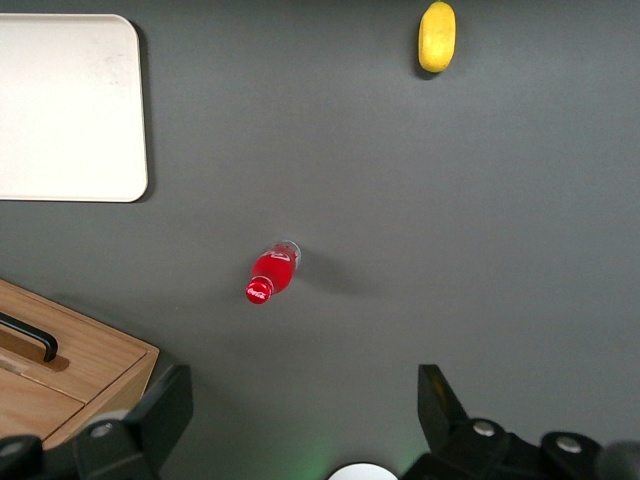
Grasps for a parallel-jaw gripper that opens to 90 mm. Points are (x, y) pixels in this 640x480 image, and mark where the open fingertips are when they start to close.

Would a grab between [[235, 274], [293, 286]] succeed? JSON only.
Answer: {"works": true}

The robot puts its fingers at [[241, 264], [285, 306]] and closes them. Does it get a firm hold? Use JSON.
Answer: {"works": true}

